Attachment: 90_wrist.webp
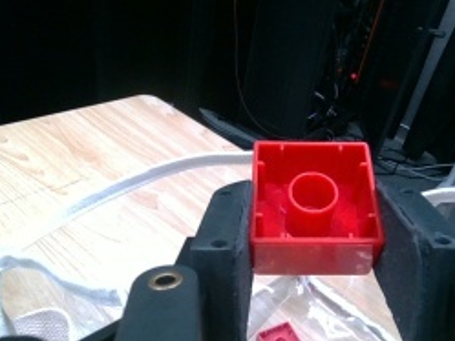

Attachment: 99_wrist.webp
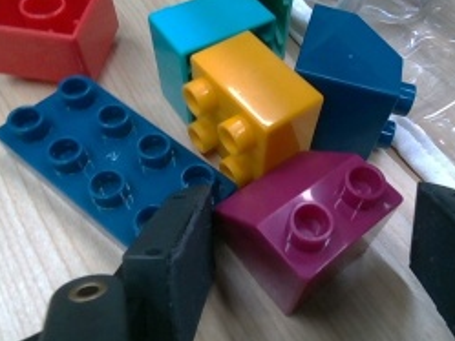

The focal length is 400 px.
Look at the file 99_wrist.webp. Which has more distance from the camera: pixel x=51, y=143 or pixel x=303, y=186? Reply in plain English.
Pixel x=51, y=143 is the more distant one.
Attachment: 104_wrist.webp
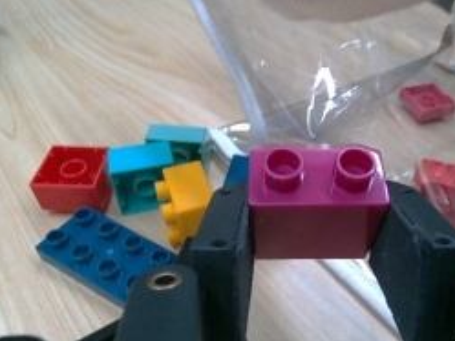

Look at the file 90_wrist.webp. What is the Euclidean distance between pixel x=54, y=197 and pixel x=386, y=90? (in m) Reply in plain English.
1.55m or so.
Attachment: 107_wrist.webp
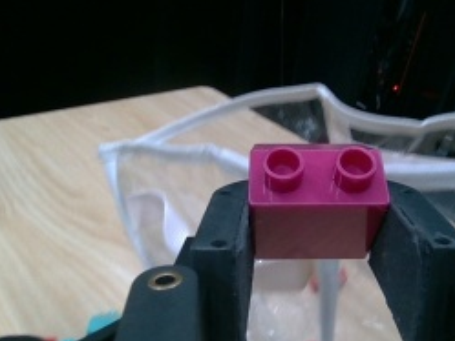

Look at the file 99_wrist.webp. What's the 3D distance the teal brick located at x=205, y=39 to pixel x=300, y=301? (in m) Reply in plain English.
I'd say 0.07m.
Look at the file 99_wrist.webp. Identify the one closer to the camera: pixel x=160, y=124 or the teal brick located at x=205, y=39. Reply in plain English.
The teal brick located at x=205, y=39 is closer.
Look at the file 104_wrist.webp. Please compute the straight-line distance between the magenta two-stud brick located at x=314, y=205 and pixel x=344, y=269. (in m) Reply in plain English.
Approximately 0.12m.
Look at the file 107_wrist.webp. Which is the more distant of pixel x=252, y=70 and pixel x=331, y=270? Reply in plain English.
Looks like pixel x=252, y=70.
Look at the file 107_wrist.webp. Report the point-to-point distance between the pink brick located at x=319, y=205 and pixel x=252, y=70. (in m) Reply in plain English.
Roughly 1.70m in a straight line.
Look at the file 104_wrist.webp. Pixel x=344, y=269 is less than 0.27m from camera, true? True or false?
True.
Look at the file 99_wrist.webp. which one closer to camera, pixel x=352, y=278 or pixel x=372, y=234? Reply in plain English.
Should be pixel x=372, y=234.
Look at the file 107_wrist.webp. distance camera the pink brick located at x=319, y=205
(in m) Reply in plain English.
Looks like 0.09m.
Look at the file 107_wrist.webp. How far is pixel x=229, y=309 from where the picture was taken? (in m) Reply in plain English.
0.07m.
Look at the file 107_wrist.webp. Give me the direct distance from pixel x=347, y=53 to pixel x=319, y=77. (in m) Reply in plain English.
Around 0.16m.
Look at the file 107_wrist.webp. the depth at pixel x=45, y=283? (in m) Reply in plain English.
Estimated at 0.35m.
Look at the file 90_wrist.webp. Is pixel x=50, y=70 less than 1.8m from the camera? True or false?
True.
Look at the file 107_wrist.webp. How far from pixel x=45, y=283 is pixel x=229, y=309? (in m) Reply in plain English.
Best guess: 0.32m.
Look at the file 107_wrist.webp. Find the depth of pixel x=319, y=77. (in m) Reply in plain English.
Around 1.65m.
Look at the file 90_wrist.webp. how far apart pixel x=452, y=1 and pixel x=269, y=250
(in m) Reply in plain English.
approx 1.93m
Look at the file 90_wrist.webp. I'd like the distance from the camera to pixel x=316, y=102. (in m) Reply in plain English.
It's 1.89m away.
